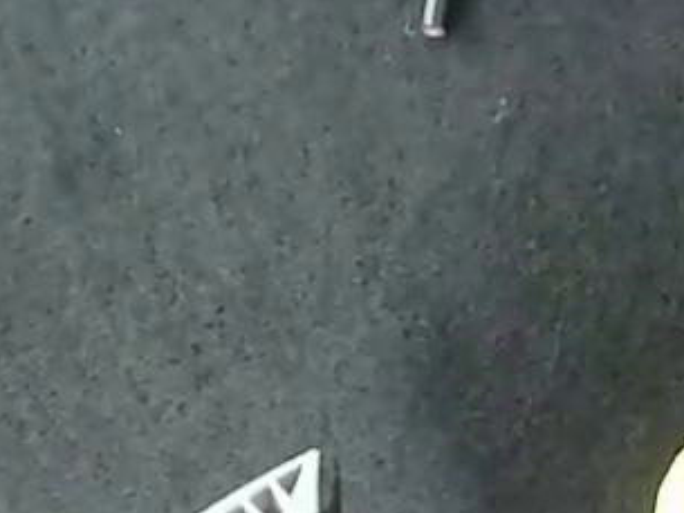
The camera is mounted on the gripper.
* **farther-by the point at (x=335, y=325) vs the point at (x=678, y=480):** 2.9 cm
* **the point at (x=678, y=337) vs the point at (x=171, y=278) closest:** The point at (x=678, y=337)
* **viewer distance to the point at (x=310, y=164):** 14.2 cm
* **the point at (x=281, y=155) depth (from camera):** 14.4 cm
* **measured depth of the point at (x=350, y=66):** 14.0 cm
